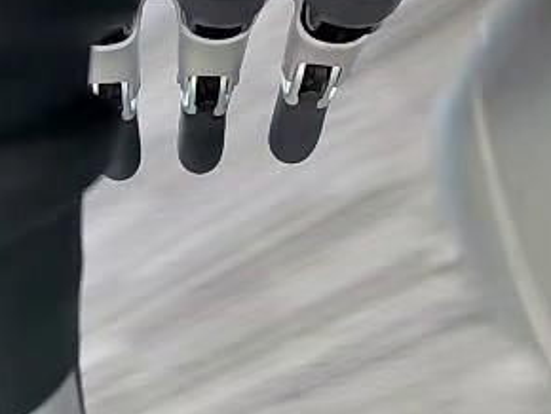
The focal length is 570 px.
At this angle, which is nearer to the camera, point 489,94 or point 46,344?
point 46,344

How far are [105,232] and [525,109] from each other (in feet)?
1.958

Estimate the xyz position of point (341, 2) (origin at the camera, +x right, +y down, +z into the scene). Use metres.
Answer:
(0.013, -0.042, 0.124)

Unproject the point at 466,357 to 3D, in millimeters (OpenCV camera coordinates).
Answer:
(181, 147, 603)

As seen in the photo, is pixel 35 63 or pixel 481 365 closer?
pixel 35 63

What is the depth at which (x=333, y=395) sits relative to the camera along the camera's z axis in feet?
2.102

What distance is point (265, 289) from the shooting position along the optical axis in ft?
2.212

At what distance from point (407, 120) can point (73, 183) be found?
617mm

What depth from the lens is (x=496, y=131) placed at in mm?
258

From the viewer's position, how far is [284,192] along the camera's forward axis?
0.679 metres

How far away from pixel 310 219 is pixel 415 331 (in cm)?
15.7

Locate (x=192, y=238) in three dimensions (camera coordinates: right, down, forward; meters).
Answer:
(-0.101, 0.039, 0.708)

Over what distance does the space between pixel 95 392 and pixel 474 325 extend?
1.508 feet

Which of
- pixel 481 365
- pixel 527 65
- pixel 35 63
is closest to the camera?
pixel 35 63

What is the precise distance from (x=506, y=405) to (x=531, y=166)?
412 mm

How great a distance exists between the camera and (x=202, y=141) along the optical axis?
198 mm

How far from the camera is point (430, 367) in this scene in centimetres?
61.2

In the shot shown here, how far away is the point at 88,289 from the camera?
2.455 ft

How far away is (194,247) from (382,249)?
0.220 m

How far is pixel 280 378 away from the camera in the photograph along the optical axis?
66.0cm

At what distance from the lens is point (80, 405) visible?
67mm

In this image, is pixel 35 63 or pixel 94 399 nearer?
pixel 35 63

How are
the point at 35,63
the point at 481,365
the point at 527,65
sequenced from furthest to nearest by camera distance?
1. the point at 481,365
2. the point at 527,65
3. the point at 35,63
